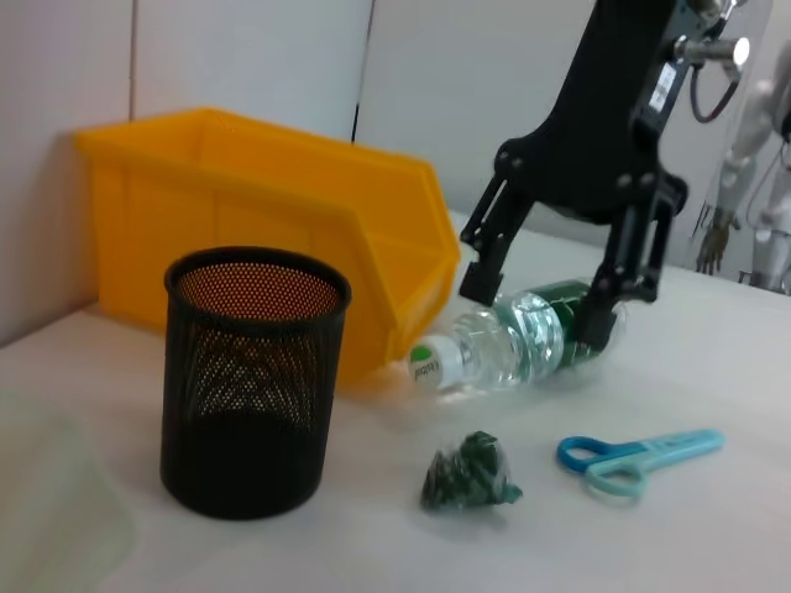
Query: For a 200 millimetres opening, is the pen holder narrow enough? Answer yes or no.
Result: yes
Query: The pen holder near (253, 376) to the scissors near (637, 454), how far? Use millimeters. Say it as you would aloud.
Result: two hundred thirty-seven millimetres
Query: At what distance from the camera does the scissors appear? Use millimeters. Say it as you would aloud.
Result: four hundred thirty-two millimetres
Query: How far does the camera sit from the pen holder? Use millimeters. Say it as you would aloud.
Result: three hundred fifteen millimetres
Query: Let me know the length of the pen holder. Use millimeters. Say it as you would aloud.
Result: one hundred twenty-seven millimetres
